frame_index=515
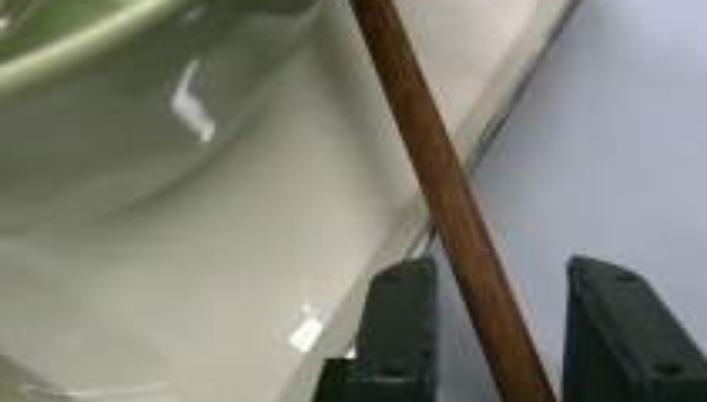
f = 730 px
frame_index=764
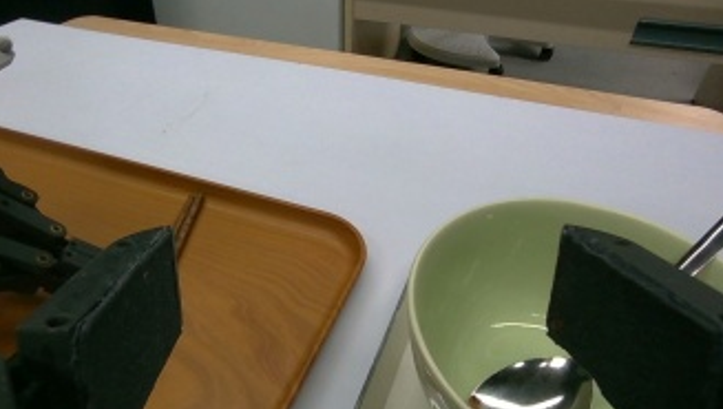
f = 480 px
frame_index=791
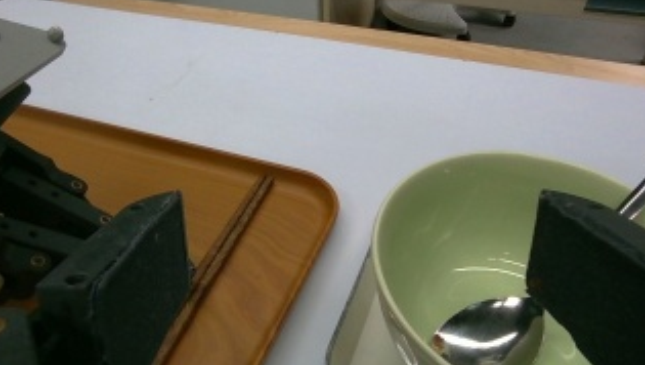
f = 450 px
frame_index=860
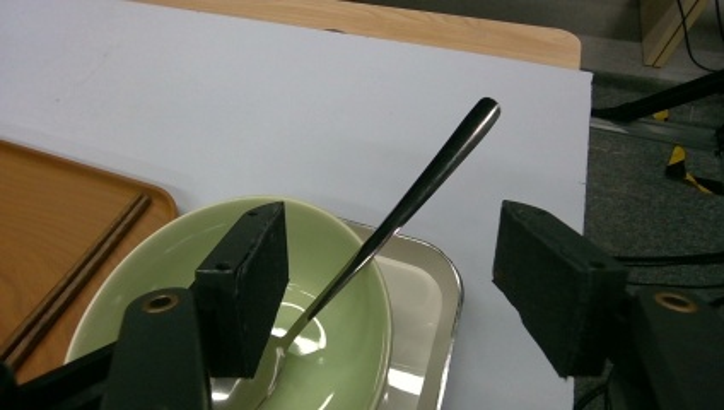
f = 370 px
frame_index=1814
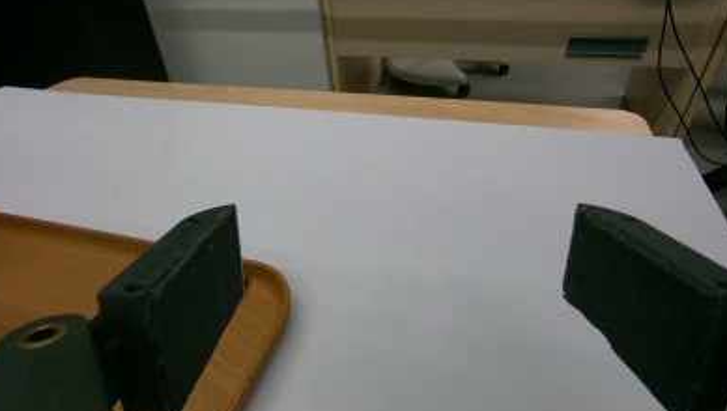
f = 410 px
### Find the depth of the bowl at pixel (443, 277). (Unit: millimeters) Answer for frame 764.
194 millimetres.

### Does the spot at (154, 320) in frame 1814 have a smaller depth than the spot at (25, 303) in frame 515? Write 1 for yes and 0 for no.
1

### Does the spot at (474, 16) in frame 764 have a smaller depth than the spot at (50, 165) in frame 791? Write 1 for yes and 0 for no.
0

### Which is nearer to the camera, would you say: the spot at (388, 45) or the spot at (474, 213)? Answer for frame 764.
The spot at (474, 213).

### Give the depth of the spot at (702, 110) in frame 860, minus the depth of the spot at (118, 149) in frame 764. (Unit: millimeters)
736 millimetres.

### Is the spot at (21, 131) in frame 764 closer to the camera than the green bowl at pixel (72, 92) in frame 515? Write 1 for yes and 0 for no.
0

